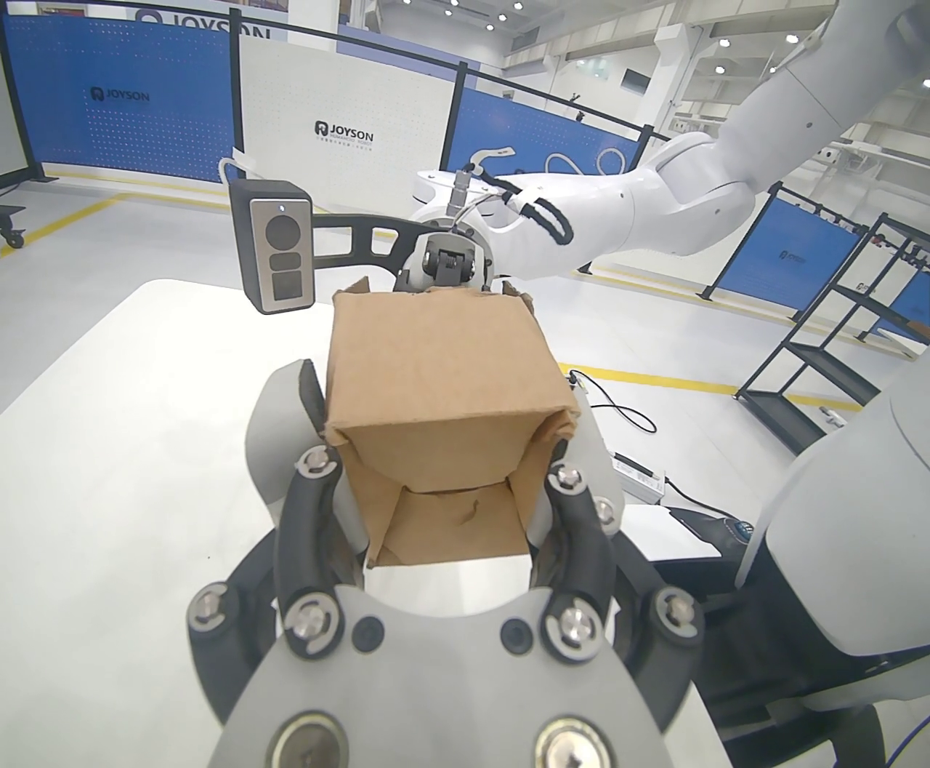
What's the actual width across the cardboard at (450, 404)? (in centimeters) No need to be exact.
Close to 7 cm.
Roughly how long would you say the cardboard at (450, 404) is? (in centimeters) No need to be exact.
around 10 cm
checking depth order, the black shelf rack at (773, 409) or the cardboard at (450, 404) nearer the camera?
The cardboard, I think.
